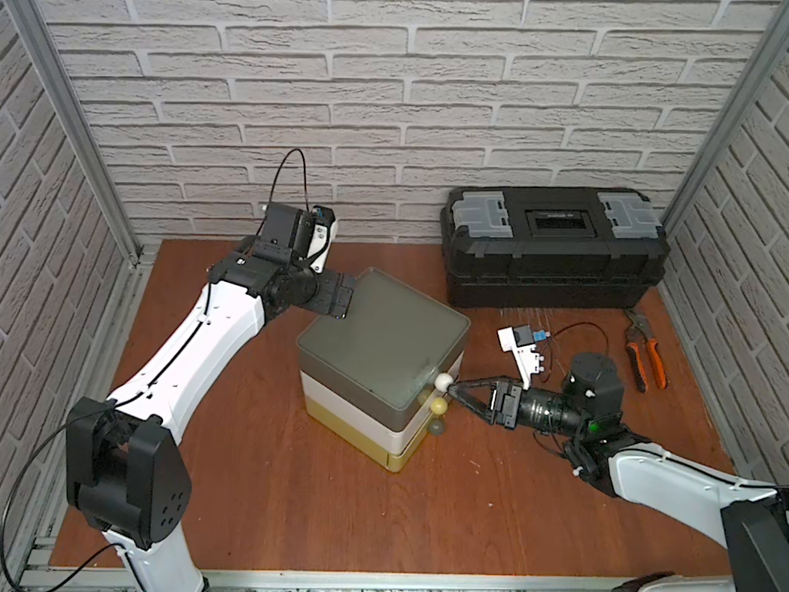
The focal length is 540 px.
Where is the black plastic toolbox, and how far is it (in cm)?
(592, 221), 104.3 cm
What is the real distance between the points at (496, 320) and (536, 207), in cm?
23.7
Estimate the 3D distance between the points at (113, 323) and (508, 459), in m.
0.844
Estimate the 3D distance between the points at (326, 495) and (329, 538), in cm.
6.8
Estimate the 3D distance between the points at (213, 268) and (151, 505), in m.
0.255
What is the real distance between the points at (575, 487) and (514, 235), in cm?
45.2
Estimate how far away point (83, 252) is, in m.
1.073
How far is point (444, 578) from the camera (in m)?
0.828
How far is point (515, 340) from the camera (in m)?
0.774
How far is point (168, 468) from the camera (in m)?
0.468
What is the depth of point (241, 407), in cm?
98.7
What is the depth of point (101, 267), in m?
1.148
